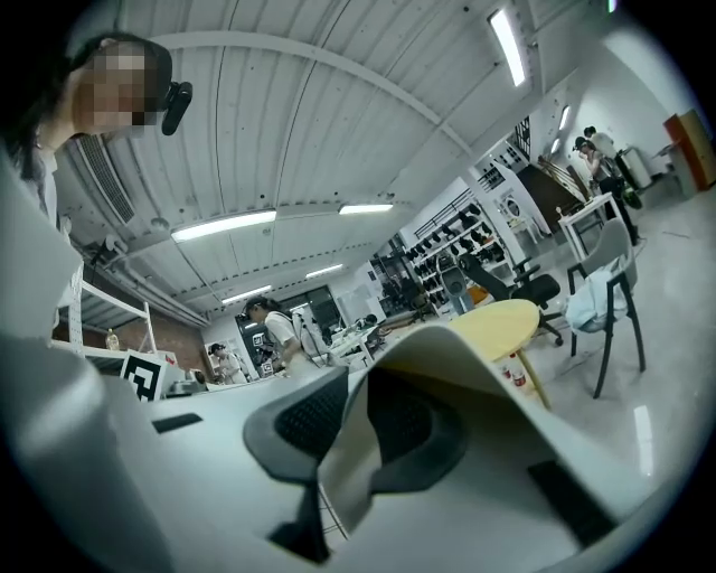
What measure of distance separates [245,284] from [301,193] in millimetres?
2778

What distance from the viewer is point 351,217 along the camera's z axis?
3550mm

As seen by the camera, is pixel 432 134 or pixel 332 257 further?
pixel 332 257

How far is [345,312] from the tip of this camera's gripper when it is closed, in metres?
5.67

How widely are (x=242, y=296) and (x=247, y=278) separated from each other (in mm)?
478

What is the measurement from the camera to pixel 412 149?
224.3cm

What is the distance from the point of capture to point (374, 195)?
3117 millimetres

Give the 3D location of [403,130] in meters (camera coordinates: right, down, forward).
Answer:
(0.633, -2.142, 1.824)

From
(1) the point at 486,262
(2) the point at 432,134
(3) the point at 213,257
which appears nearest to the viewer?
(2) the point at 432,134

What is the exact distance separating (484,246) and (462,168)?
182.9 centimetres

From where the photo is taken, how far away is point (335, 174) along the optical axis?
2.19 metres

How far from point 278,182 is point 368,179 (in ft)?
4.91

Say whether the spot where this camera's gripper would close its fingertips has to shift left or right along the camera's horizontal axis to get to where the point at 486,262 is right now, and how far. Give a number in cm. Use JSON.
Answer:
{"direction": "right", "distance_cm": 252.0}

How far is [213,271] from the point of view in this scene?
273.3cm

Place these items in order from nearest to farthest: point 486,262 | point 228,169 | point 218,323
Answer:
point 228,169
point 486,262
point 218,323

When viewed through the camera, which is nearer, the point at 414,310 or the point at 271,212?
the point at 271,212

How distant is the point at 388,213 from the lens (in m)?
4.11

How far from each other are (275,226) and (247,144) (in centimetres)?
151.4

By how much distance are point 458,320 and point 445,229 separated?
2930 millimetres

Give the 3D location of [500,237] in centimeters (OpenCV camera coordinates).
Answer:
(291.5, -94.0, 277.2)

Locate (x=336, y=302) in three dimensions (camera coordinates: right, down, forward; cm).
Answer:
(-76.0, 66.3, 581.7)

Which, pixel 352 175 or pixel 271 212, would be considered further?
pixel 352 175

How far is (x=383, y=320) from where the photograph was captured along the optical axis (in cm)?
595.8

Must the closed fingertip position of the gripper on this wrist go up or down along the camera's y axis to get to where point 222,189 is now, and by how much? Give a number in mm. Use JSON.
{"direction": "up", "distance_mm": 1151}

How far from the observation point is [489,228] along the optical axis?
252.3 cm

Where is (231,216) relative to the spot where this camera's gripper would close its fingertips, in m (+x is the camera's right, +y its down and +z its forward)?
(-1.388, -0.793, 1.417)

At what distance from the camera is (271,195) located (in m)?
2.00
